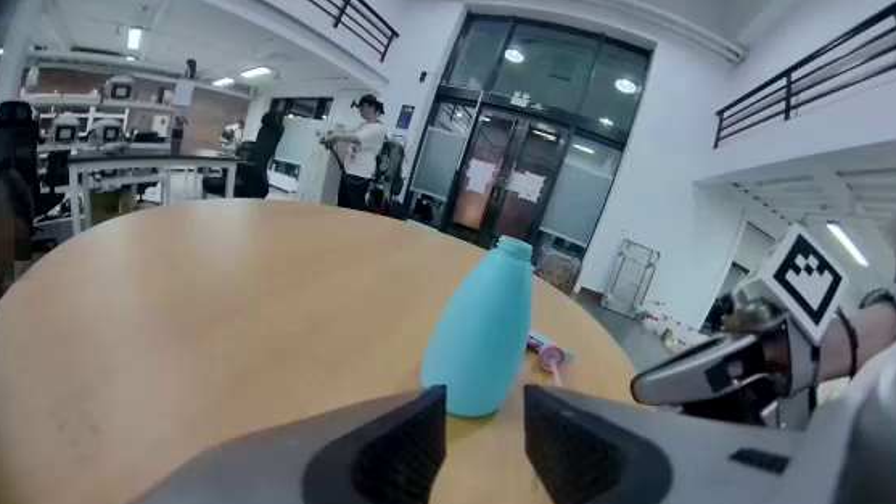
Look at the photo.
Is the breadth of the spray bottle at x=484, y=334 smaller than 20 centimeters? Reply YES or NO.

YES

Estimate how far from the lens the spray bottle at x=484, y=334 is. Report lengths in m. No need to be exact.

0.20 meters

